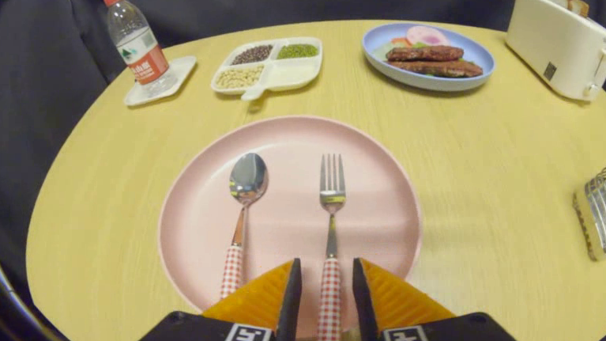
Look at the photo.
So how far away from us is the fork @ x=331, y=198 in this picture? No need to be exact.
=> 21 centimetres.
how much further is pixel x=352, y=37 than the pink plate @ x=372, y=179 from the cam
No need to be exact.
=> 20 centimetres.
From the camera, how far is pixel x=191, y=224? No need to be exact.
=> 21 centimetres.
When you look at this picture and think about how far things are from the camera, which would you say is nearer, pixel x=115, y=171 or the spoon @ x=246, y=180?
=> The spoon @ x=246, y=180.
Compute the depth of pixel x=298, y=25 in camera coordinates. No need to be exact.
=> 48 centimetres.
